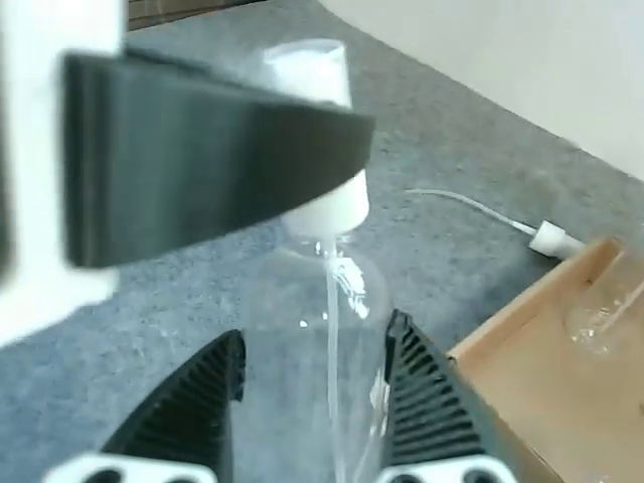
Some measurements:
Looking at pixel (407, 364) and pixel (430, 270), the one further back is pixel (430, 270).
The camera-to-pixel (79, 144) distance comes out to 5.2 cm.
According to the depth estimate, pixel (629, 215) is 40.6 cm from the camera.
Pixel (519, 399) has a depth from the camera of 27.7 cm.
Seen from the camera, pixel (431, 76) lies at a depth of 57.8 cm.
